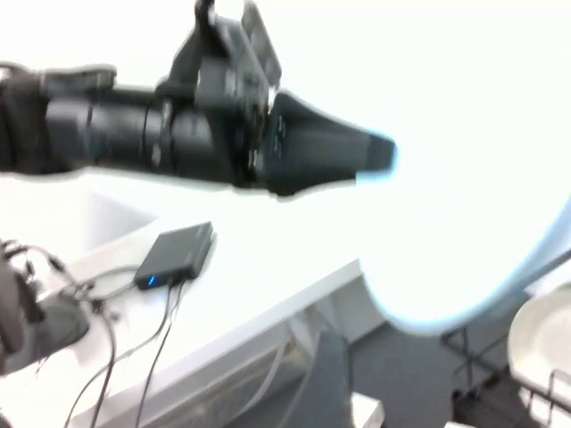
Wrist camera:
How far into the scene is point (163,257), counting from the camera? around 1.029 metres
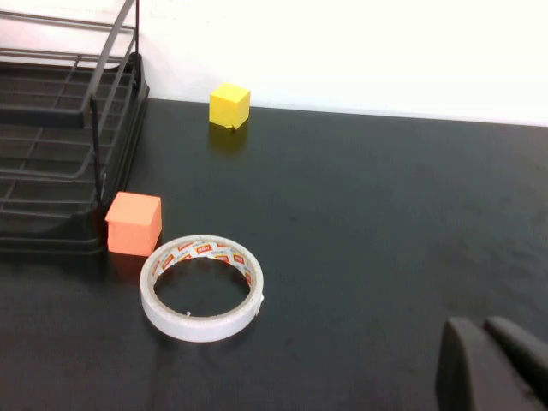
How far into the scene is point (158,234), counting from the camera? around 0.458 metres
